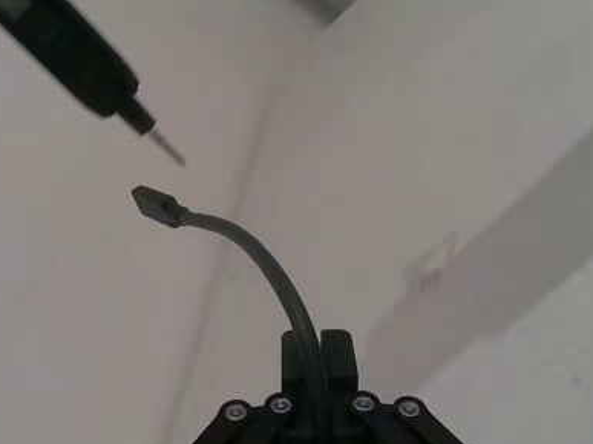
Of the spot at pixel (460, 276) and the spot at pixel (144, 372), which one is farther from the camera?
The spot at pixel (144, 372)
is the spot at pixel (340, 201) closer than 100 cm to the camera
Yes
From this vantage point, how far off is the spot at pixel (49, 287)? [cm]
57.1 cm
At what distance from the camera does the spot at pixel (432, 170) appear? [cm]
45.1 cm
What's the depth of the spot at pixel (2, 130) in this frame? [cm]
62.7 cm
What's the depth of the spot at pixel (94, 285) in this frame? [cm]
60.4 cm
